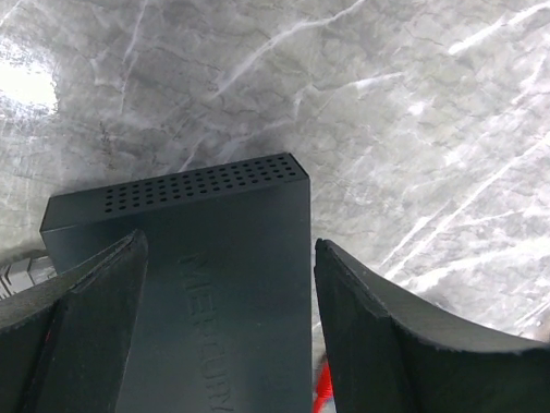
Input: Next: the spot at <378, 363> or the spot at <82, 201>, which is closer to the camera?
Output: the spot at <378, 363>
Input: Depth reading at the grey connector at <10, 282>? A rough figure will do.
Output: 16 cm
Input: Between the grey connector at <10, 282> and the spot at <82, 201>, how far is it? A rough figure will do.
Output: 4 cm
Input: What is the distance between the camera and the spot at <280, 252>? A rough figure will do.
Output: 18 cm
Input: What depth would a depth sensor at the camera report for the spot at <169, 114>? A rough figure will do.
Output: 16 cm
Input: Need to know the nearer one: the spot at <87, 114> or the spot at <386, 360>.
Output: the spot at <386, 360>
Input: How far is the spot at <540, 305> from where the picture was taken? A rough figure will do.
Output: 31 cm
